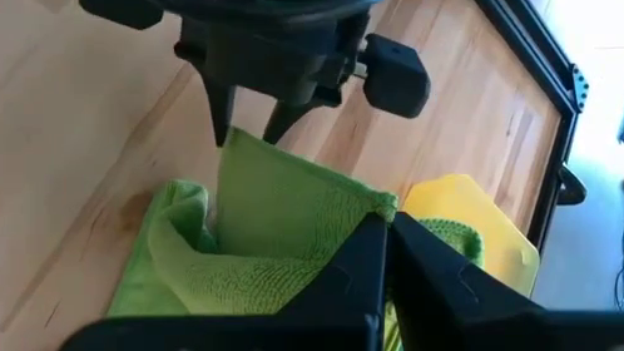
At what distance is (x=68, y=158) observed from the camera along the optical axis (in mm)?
293

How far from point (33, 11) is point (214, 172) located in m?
0.164

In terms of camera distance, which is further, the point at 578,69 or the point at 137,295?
the point at 578,69

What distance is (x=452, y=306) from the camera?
0.059m

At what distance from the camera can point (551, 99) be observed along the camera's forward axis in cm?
62.7

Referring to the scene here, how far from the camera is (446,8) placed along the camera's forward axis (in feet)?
1.648

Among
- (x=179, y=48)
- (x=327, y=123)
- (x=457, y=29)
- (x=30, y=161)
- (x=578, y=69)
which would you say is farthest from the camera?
(x=578, y=69)

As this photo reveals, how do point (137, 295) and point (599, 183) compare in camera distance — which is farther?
point (599, 183)

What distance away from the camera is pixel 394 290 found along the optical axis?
0.092 meters

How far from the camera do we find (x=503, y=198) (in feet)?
1.832

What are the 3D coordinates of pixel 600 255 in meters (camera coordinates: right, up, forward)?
(1.900, -0.525, 2.524)

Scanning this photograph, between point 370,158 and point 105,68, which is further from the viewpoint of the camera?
point 370,158

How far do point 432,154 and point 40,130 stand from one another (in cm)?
38.3

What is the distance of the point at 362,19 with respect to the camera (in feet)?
0.679

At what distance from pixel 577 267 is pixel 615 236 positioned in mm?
587

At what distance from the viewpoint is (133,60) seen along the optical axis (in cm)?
31.4

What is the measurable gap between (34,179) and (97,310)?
0.099 m

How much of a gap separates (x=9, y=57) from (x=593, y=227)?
3.028m

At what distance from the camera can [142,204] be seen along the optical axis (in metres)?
0.316

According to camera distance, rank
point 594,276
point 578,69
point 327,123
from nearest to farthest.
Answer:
point 327,123 → point 578,69 → point 594,276

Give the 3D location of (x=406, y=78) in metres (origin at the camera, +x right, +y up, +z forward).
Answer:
(0.048, 0.049, 0.201)

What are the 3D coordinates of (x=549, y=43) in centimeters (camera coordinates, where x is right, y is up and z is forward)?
(36.6, 20.4, 58.8)

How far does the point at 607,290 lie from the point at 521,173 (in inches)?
105.42
